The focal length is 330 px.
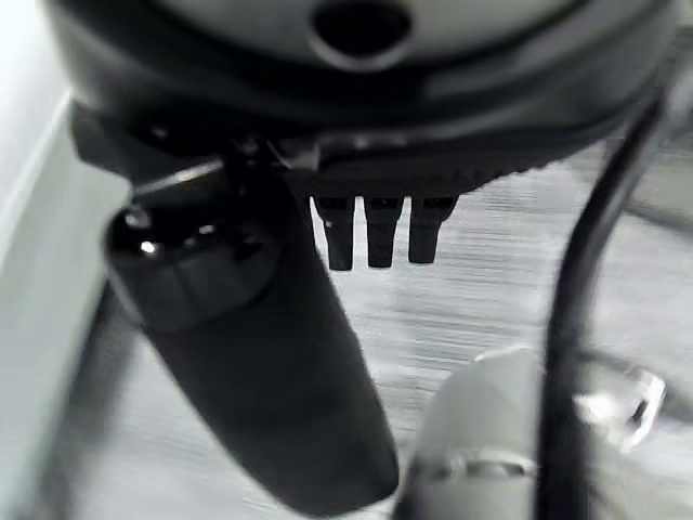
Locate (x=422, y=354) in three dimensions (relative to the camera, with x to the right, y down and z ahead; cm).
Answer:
(12.7, 13.8, 53.7)

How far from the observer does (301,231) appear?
0.073 meters

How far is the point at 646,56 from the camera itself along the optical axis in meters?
0.121

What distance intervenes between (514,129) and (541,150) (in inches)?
0.61

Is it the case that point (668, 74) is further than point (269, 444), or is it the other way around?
point (668, 74)

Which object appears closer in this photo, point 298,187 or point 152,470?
point 298,187

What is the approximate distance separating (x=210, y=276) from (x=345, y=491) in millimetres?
85

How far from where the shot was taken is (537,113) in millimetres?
87

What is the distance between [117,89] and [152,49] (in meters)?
0.020

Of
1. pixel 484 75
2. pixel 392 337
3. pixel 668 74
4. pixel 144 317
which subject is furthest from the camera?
pixel 392 337

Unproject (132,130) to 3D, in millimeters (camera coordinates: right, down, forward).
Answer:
(-52, -34, 80)

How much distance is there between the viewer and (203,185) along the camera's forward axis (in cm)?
6.5

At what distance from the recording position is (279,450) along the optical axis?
92 millimetres

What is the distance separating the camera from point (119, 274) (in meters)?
0.064

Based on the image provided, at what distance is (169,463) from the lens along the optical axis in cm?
60.3

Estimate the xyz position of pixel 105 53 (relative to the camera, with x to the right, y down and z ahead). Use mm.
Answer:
(-67, -60, 90)

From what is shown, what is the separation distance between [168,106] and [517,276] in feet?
1.838

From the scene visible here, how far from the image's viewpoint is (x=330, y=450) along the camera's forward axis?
0.097m

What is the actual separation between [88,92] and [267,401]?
0.091 meters

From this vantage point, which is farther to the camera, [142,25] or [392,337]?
[392,337]

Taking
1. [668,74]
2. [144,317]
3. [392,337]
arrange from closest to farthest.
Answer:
[144,317] → [668,74] → [392,337]

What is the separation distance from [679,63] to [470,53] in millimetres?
194

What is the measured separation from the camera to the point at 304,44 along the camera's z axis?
2.97 inches
